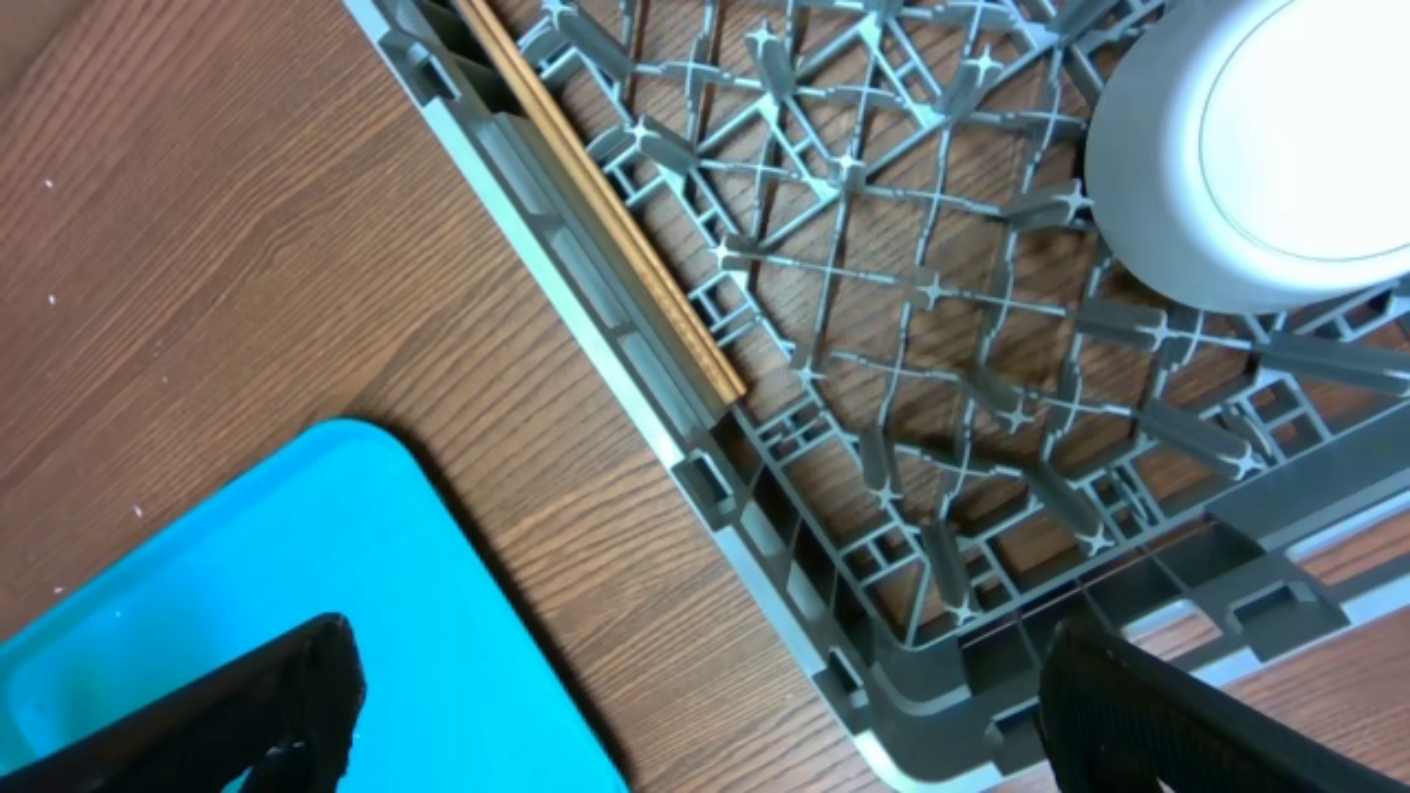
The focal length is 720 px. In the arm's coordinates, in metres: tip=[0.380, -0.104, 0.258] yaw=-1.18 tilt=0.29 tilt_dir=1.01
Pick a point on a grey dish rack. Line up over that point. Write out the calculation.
Grey dish rack: at (922, 679)
Spot straight below the gripper: (795, 364)
Gap right in the picture ~ 0.063 m
Gap up in the picture ~ -0.134 m
Picture right, in the arm's axes = (cos(yaw), sin(yaw)) = (cos(-1.18), sin(-1.18)) = (0.381, -0.925)
Picture up, in the arm's axes = (-sin(yaw), cos(yaw)) = (0.925, 0.381)
Move = gap right * picture right + gap up * picture up = 0.063 * (0.381, -0.925) + (-0.134) * (0.925, 0.381) = (-0.100, -0.109) m
Target = tip + move = (0.380, -0.104) + (-0.100, -0.109) = (0.280, -0.213) m
Distance to move = sqrt((-0.100)**2 + (-0.109)**2) = 0.148 m
Lined up before the move (within 0.02 m)? 0.148 >= 0.02, so no
